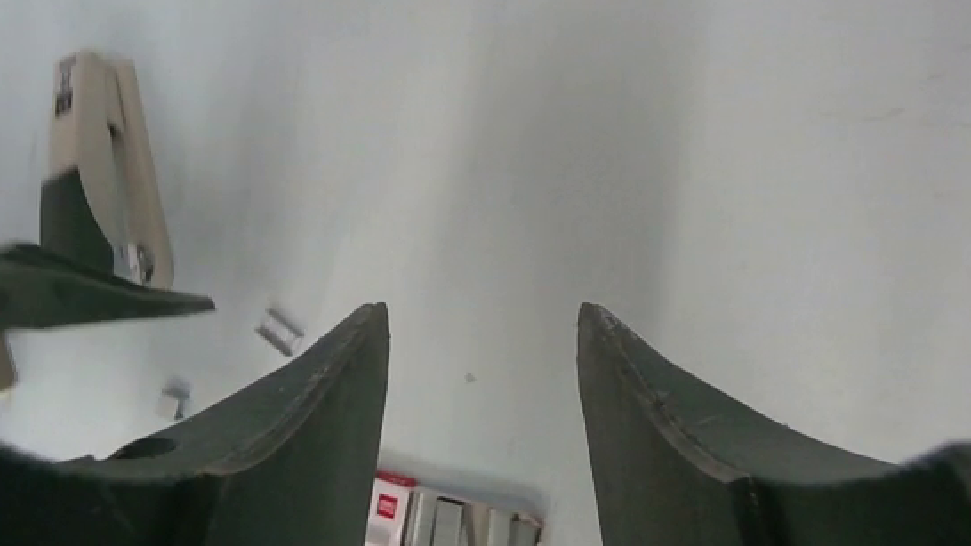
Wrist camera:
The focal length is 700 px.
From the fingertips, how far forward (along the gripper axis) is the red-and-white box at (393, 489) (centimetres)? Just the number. 3.1
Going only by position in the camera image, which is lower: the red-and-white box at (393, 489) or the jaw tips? The red-and-white box at (393, 489)
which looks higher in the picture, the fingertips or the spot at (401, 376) The fingertips
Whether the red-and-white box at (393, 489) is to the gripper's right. No
